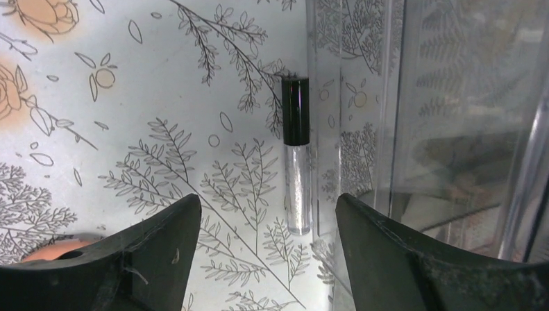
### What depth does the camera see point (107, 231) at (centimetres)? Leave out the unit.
14.6

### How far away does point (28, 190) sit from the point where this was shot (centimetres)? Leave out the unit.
12.7

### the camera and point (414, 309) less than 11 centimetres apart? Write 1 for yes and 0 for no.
1

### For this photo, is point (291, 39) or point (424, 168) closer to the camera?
point (291, 39)

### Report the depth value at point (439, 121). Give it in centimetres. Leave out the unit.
21.0

